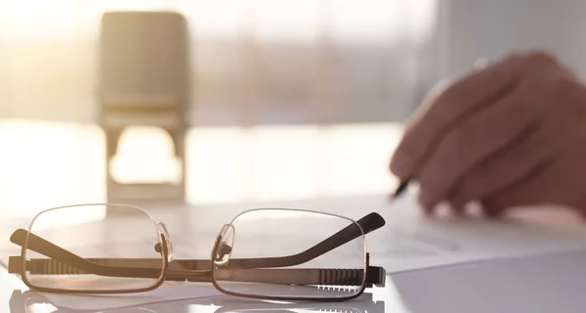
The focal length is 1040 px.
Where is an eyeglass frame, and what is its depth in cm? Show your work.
Pixel: (192, 274)
Edge pixels: (11, 259), (383, 268)
Size in pixels = √((383 - 11)² + (268 - 259)²) = 372 px
Real size ≈ 13.6 cm
Distance = focal length · real size / size in pixels = 1040 · 13.6 / 372 = 38.0 cm
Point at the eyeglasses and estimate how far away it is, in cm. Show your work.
Pixel: (229, 265)
Edge pixels: (12, 256), (384, 271)
Size in pixels = √((384 - 12)² + (271 - 256)²) = 372 px
Real size ≈ 13.8 cm
Distance = focal length · real size / size in pixels = 1040 · 13.8 / 372 = 38.6 cm
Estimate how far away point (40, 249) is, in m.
0.378
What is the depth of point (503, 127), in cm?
55.1
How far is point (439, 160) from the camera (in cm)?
54.9
